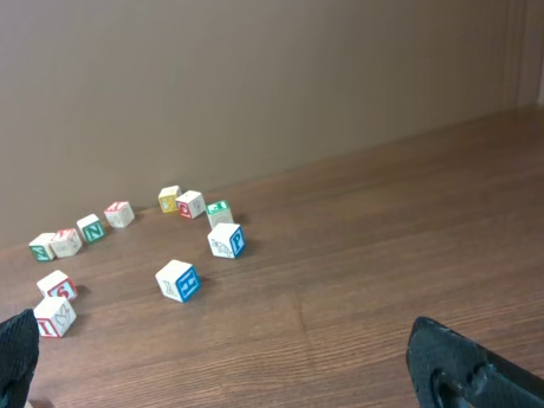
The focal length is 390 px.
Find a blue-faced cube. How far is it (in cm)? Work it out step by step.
Position in the image: (177, 279)
Opposite edges: (164, 266), (193, 295)
Size in pixels = sqrt((193 - 164)^2 + (295 - 266)^2) = 41 px
Real size: about 4.4 cm
Depth = focal length * real size / size in pixels = 390 * 4.4 / 41 = 41.9 cm
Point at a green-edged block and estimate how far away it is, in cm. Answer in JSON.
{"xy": [94, 230], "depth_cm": 58.0}
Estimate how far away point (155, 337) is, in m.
0.36
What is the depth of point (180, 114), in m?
0.59
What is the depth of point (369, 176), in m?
0.54
